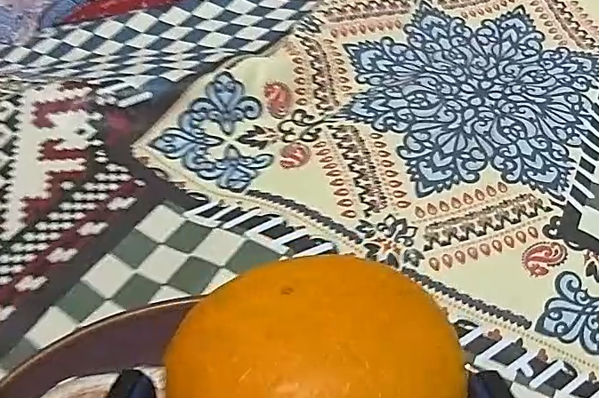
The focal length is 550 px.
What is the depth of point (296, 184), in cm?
21.1
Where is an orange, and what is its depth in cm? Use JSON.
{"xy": [314, 381], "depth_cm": 8.9}
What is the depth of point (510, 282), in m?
0.185
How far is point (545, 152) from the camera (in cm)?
21.6
